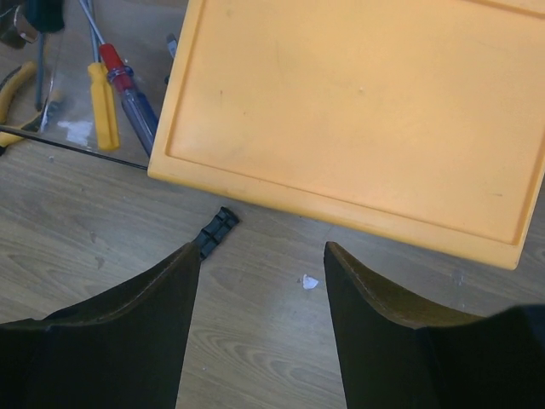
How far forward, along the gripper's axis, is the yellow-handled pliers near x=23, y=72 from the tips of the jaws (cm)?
Around 25.4 cm to go.
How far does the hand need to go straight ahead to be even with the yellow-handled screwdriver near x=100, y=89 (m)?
That'd be 0.153 m.
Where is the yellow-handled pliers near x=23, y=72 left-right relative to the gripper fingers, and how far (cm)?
About 25.8 cm to the left, I think.
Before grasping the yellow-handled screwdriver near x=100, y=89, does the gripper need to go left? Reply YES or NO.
YES
